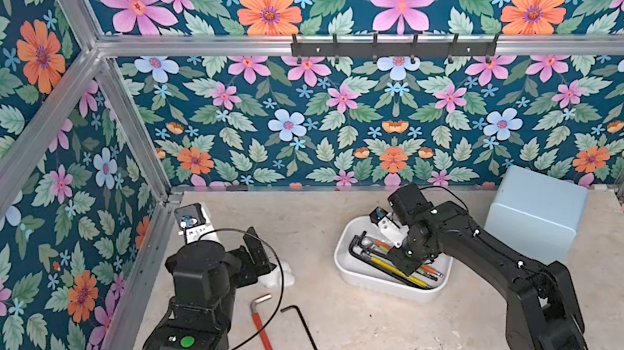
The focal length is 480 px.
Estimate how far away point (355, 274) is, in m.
0.981
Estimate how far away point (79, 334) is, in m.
0.943
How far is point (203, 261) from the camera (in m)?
0.570
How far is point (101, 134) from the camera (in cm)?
101.5
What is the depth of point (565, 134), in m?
1.144
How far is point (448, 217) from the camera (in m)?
0.797
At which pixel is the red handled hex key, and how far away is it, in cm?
(255, 316), 100.0 cm
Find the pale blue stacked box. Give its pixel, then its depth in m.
(542, 215), 0.957 m
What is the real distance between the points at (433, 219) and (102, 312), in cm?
73.1
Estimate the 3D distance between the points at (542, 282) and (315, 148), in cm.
68.2
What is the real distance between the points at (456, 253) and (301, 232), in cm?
48.4
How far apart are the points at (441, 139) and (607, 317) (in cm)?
53.6
